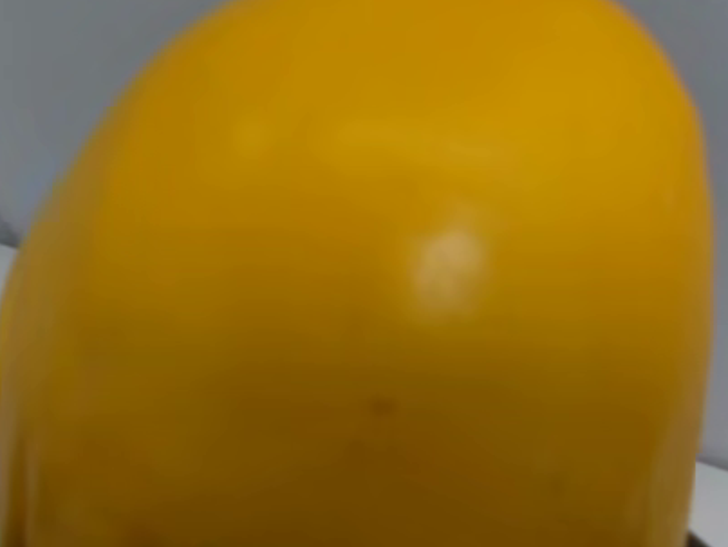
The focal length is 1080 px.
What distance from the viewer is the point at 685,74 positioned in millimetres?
272

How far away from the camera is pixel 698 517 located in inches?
14.97

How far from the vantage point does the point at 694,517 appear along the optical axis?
38.0 centimetres

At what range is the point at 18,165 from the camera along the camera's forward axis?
1.355 ft

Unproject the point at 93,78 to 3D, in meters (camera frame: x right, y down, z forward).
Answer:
(-0.089, -0.064, 0.355)

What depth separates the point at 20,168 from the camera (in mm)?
415

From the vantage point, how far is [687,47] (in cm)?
26.6

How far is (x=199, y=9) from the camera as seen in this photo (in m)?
0.32

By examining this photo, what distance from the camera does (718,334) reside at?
1.110ft

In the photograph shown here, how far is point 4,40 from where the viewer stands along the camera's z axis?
0.36 metres
